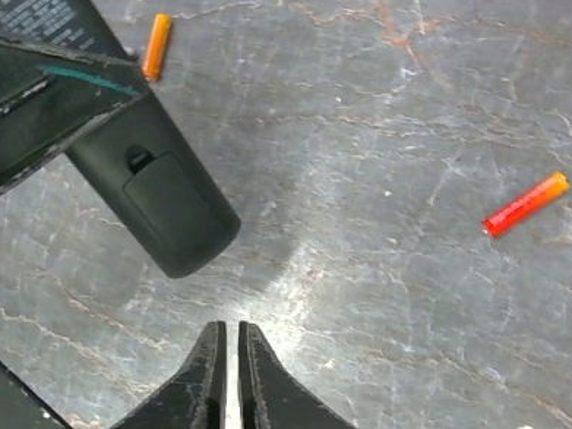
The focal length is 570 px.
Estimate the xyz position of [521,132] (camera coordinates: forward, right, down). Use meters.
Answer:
(0.304, 0.119, -0.041)

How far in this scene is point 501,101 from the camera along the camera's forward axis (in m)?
0.31

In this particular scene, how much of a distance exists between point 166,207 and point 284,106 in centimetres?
12.1

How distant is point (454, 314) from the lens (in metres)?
0.29

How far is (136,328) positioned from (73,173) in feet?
0.38

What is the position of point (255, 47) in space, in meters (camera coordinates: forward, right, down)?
(0.360, -0.020, -0.102)

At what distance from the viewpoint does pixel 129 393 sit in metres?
0.33

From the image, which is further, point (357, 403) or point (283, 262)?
point (283, 262)

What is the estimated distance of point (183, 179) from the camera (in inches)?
10.03

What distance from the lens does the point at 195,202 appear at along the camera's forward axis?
10.24 inches

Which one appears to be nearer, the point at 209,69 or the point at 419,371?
the point at 419,371

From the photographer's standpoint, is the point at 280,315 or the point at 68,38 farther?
the point at 280,315

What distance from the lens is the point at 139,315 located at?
0.34 meters

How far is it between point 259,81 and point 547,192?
17.2 centimetres

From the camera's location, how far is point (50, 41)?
21.6 cm

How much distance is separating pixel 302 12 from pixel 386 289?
17.4 centimetres

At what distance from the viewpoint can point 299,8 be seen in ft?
1.18

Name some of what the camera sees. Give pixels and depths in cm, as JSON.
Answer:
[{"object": "remote control", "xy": [151, 191], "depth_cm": 24.9}]
